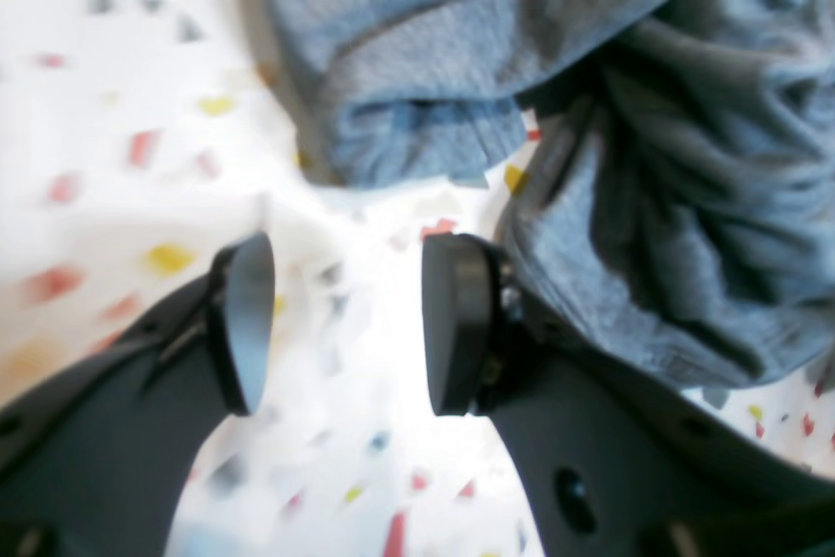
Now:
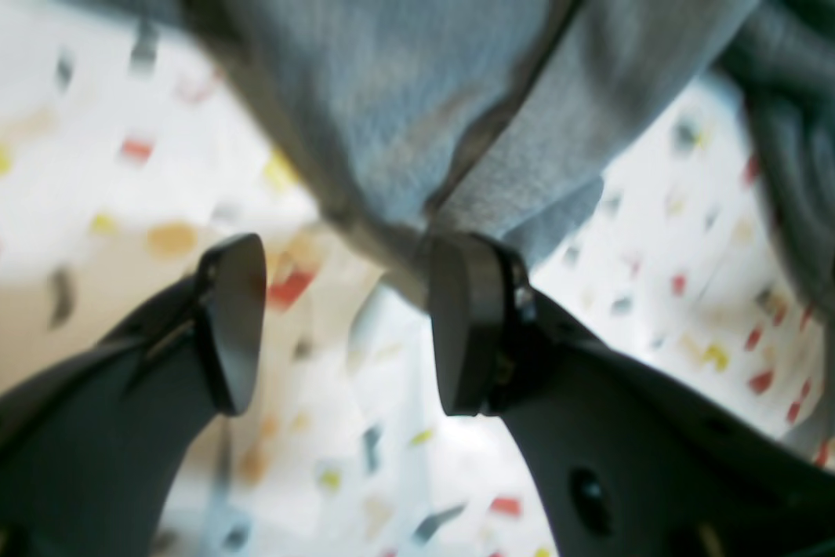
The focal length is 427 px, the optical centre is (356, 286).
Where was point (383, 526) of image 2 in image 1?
[489, 448]
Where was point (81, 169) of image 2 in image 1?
[277, 117]
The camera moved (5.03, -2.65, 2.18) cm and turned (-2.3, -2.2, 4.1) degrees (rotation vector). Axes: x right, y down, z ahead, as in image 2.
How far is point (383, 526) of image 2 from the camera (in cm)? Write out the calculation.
Match in image 1: (489, 448)
Lens distortion: small
Corrected for the turn = (489, 448) rotated by (2.3, 2.2, -4.1) degrees = (516, 420)
Parallax in x = 516 - 383 = 133 px
Pixels from centre = 516 - 356 = 160 px
Depth = (focal length × move right - pixels from centre × move ahead) / parallax = (427 × 5.03 - 160 × 2.18) / 133 = (2147.81 - 348.8) / 133 = 1799.01 / 133 = 13.5 cm
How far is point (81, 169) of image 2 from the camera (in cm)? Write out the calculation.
Match in image 1: (277, 117)
Lens distortion: small
Corrected for the turn = (277, 117) rotated by (2.3, 2.2, -4.1) degrees = (280, 104)
Parallax in x = 280 - 81 = 199 px
Pixels from centre = 280 - 356 = -76 px
Depth = (focal length × move right - pixels from centre × move ahead) / parallax = (427 × 5.03 - (-76) × 2.18) / 199 = (2147.81 - (-165.68)) / 199 = 2313.49 / 199 = 11.6 cm
